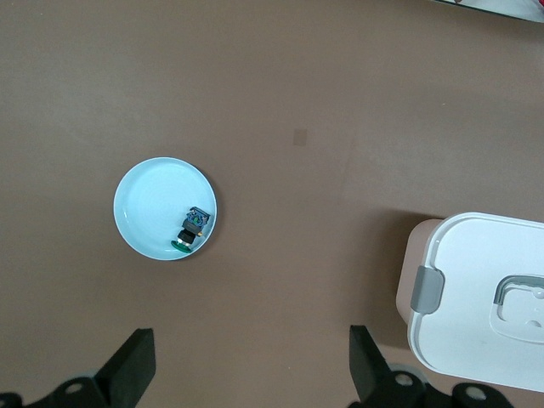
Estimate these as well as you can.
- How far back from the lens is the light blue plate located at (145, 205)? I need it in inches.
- 23.7 inches
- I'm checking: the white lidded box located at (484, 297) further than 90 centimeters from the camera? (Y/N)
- N
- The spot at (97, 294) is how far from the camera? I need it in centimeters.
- 61.7 centimeters
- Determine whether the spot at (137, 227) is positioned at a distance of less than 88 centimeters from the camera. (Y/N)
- Y
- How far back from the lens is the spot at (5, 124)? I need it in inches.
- 23.4 inches
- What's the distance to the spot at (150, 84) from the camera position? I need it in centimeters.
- 58.8 centimeters
